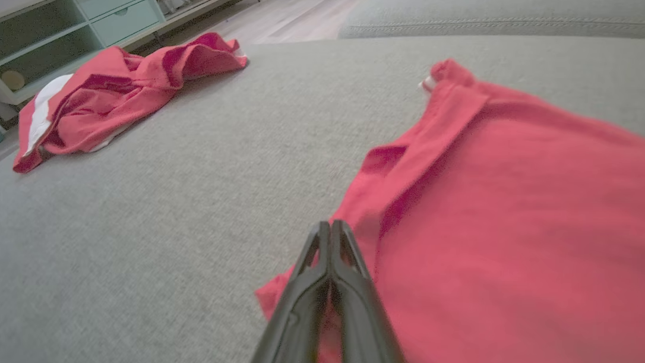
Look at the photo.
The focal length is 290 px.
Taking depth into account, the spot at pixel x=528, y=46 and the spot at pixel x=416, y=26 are 26.5 centimeters apart.
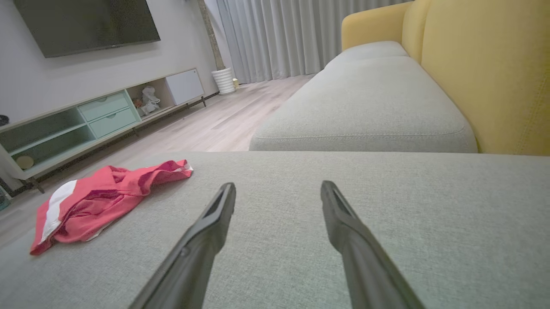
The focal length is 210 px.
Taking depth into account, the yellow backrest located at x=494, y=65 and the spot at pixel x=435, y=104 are 13.0 centimeters apart.
